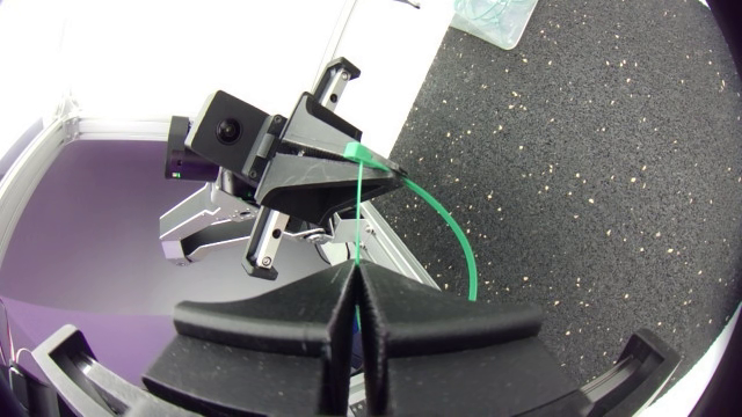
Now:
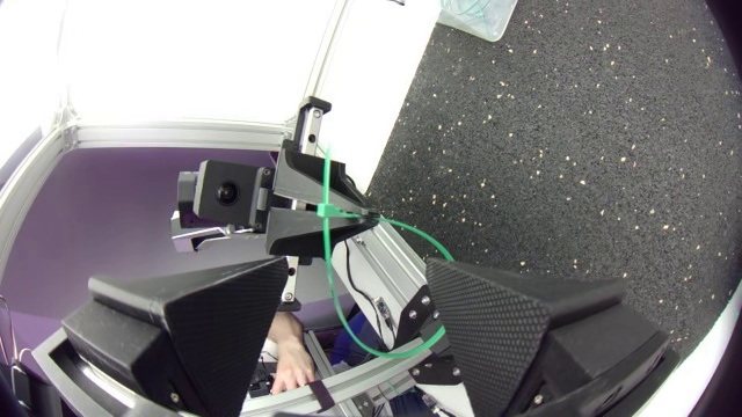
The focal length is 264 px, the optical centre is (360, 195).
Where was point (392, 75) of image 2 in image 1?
[401, 78]
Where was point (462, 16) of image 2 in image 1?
[476, 21]
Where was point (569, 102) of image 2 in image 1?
[583, 118]
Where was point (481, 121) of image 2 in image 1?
[491, 131]
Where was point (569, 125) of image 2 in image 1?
[581, 141]
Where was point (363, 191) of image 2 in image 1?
hidden
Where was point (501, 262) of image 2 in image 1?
[504, 276]
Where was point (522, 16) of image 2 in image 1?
[538, 25]
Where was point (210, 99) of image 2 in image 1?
hidden
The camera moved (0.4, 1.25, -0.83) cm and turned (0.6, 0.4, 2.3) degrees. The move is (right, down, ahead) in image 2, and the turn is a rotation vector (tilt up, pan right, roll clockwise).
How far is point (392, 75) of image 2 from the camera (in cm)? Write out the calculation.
Match in image 1: (401, 78)
Lens distortion: too large to triangulate
Depth by eye ≈ 47.2 cm
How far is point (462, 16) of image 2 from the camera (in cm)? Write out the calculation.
Match in image 1: (476, 21)
Lens distortion: too large to triangulate
Depth by eye ≈ 24.4 cm
